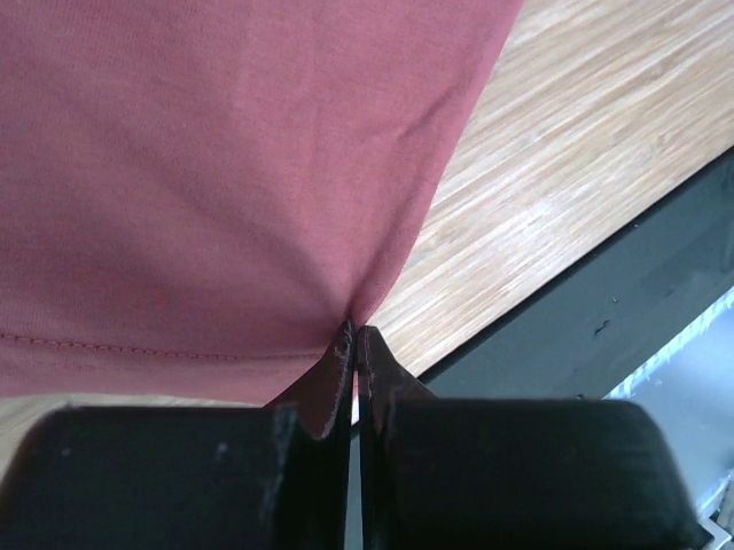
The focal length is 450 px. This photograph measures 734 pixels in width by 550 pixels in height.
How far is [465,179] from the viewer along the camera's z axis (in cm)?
15.0

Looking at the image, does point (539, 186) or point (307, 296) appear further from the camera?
point (539, 186)

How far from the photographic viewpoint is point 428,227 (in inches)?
5.96

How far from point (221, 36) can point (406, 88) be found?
50mm

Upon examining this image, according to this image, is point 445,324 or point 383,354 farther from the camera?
point 445,324

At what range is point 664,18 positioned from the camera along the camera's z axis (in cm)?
16.4

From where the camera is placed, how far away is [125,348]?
0.395 ft

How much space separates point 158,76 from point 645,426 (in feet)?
0.349

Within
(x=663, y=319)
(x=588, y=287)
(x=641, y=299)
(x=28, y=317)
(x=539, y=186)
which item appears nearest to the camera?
(x=28, y=317)

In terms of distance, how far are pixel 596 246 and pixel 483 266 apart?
71mm

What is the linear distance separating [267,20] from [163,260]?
63 millimetres

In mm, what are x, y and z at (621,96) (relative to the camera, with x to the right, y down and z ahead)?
(97, -69, 170)

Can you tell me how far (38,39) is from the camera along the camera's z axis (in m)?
0.085

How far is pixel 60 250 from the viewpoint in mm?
103

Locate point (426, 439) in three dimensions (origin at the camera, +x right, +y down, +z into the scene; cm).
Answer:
(0.4, 1.2, 3.3)

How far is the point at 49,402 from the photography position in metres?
0.115

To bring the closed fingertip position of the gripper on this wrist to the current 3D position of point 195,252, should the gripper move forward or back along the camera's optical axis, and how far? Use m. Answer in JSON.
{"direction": "back", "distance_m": 0.032}

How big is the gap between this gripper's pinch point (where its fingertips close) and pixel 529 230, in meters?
0.081

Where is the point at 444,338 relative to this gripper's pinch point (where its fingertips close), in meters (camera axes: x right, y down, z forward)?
(0.034, 0.006, 0.031)

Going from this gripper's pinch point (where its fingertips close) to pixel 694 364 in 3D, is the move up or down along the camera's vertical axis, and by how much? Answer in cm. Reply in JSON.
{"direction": "down", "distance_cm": 4.5}

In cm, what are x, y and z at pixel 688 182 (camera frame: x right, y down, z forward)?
(15.9, -4.7, 22.1)

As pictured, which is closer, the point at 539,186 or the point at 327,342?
the point at 327,342

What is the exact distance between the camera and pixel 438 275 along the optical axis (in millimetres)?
163

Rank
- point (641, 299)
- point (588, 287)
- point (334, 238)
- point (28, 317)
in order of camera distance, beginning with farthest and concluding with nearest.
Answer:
point (641, 299) → point (588, 287) → point (334, 238) → point (28, 317)

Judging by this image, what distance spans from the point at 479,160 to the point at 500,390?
11.4 cm

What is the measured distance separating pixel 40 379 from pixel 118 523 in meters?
0.105

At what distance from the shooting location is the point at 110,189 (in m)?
0.102
